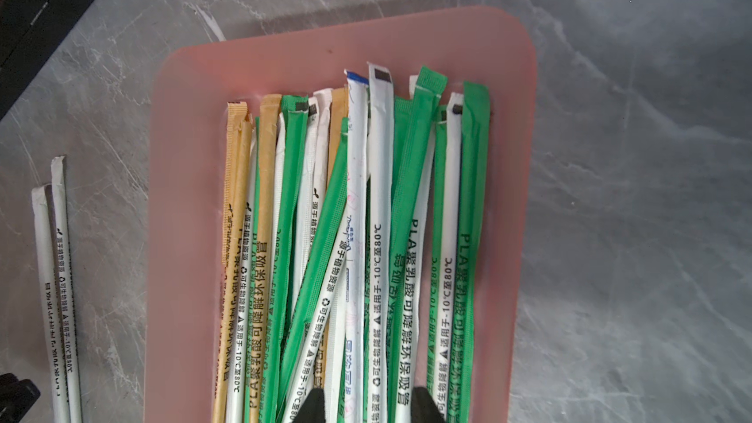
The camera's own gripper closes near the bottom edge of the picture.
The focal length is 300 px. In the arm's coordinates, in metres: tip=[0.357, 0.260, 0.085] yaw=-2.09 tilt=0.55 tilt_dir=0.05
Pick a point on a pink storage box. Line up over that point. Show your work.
Pink storage box: pixel (313, 60)
Going straight down, the gripper lands at: (409, 338)
Error right in the image: about -0.045 m
Error up in the image: about 0.133 m
Image right, in the arm's axes = (cos(yaw), sin(yaw)) = (cos(-2.09), sin(-2.09)) = (-0.496, -0.868)
Image up, in the arm's axes = (-sin(yaw), cos(yaw)) = (0.868, -0.496)
Move = error right * image right + error up * image up = -0.045 * (-0.496, -0.868) + 0.133 * (0.868, -0.496) = (0.138, -0.027) m
Target = tip + move = (0.357, 0.260) + (0.138, -0.027) = (0.495, 0.233) m
Distance to move = sqrt(0.138^2 + (-0.027)^2) = 0.141 m
Lined up before the move (within 0.02 m)? 0.141 >= 0.02, so no
